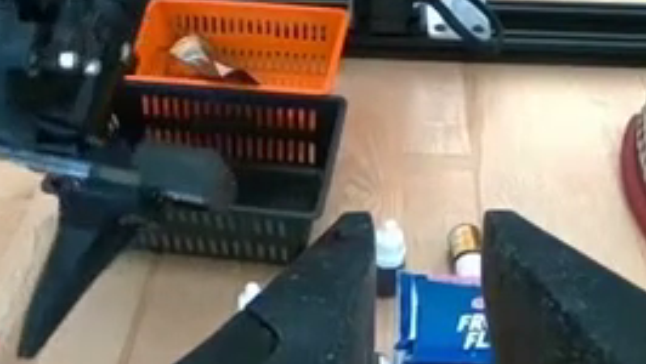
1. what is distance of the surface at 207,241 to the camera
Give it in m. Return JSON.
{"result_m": 0.453}
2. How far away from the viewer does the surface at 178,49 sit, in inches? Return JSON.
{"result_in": 22.3}
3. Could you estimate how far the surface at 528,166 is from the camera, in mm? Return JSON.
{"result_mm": 528}
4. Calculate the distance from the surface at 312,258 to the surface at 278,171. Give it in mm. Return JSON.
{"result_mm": 436}
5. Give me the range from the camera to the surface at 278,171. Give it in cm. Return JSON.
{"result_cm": 52.3}
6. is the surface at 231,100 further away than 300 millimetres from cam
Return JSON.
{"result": true}
